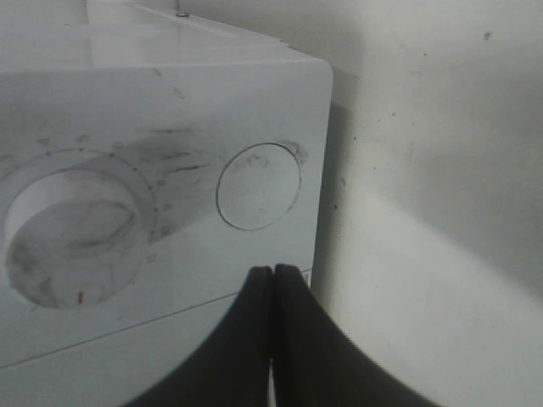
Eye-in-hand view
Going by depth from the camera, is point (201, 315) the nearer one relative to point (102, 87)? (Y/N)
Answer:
N
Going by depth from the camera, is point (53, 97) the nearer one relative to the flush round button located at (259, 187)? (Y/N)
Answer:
Y
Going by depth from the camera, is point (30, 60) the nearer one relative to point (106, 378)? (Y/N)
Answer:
Y
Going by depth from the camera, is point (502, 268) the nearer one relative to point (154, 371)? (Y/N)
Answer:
Y
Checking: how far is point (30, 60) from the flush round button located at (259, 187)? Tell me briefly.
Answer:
Around 82 mm.
